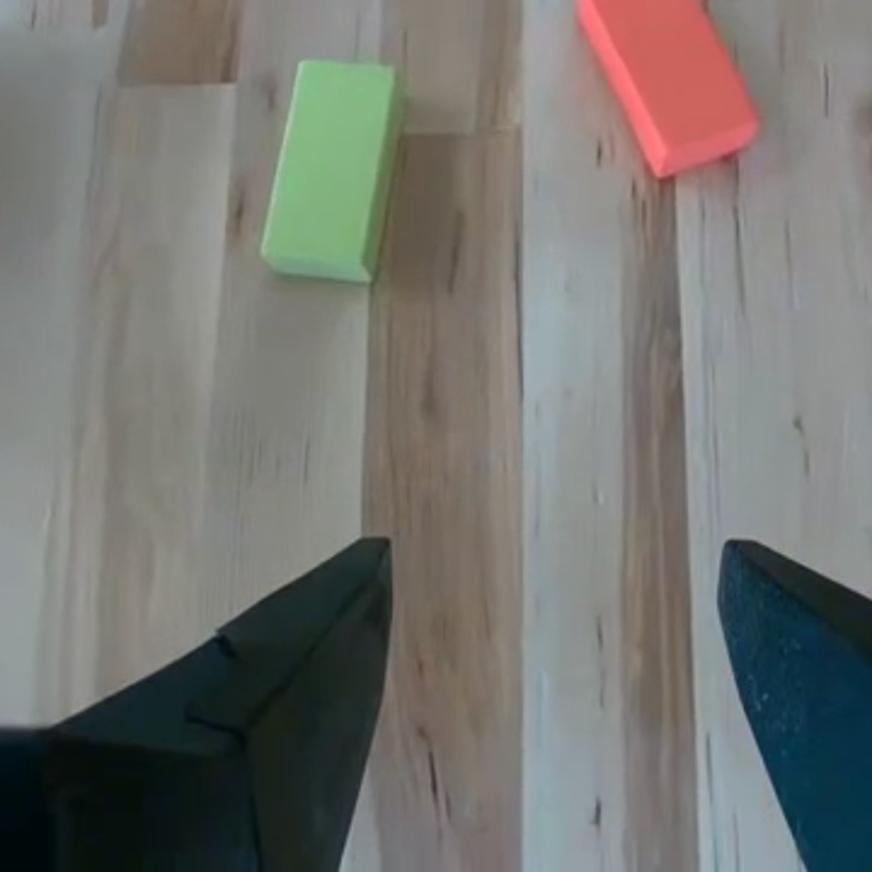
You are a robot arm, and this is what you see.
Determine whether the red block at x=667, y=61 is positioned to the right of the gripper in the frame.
Yes
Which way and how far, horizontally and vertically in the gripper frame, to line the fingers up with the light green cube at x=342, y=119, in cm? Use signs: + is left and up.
(5.4, 6.6)
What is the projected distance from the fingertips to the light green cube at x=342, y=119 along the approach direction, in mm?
140
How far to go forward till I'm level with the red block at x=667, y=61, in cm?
14.4
